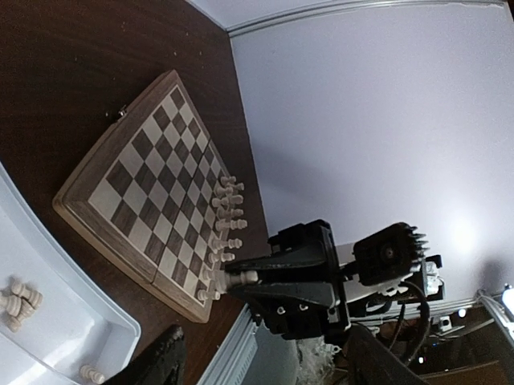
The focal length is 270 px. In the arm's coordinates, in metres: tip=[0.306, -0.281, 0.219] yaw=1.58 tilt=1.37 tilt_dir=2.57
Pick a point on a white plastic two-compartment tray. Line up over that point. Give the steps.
White plastic two-compartment tray: at (79, 328)
Spot straight below the gripper: (36, 307)
Offset right in the image ≈ 0.057 m
Offset up in the image ≈ -0.009 m
Image right, in the arm's axes = (cos(yaw), sin(yaw)) = (cos(1.58), sin(1.58)) = (-0.009, 1.000)
Image up, in the arm's axes = (-sin(yaw), cos(yaw)) = (-1.000, -0.009)
Move = offset right * image right + offset up * image up = 0.057 * (-0.009, 1.000) + (-0.009) * (-1.000, -0.009) = (0.008, 0.057) m
Target = tip + move = (0.306, -0.281) + (0.008, 0.057) = (0.314, -0.224) m
Length of the move = sqrt(0.008^2 + 0.057^2) = 0.058 m
Lined up before moving (within 0.02 m)? 0.058 >= 0.02, so no
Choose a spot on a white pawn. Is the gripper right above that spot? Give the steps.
White pawn: at (88, 372)
Spot straight below the gripper: (36, 307)
Offset right in the image ≈ 0.068 m
Offset up in the image ≈ -0.051 m
Image right, in the arm's axes = (cos(yaw), sin(yaw)) = (cos(1.58), sin(1.58)) = (-0.009, 1.000)
Image up, in the arm's axes = (-sin(yaw), cos(yaw)) = (-1.000, -0.009)
Move = offset right * image right + offset up * image up = 0.068 * (-0.009, 1.000) + (-0.051) * (-1.000, -0.009) = (0.050, 0.068) m
Target = tip + move = (0.306, -0.281) + (0.050, 0.068) = (0.356, -0.213) m
Length of the move = sqrt(0.050^2 + 0.068^2) = 0.084 m
Lined up (within 0.02 m)? 0.084 >= 0.02, so no
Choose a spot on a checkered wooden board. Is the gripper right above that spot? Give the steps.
Checkered wooden board: at (136, 198)
Spot straight below the gripper: (36, 307)
Offset right in the image ≈ 0.078 m
Offset up in the image ≈ 0.144 m
Image right, in the arm's axes = (cos(yaw), sin(yaw)) = (cos(1.58), sin(1.58)) = (-0.009, 1.000)
Image up, in the arm's axes = (-sin(yaw), cos(yaw)) = (-1.000, -0.009)
Move = offset right * image right + offset up * image up = 0.078 * (-0.009, 1.000) + 0.144 * (-1.000, -0.009) = (-0.145, 0.077) m
Target = tip + move = (0.306, -0.281) + (-0.145, 0.077) = (0.161, -0.204) m
Length of the move = sqrt((-0.145)^2 + 0.077^2) = 0.164 m
Lined up (within 0.02 m)? 0.164 >= 0.02, so no
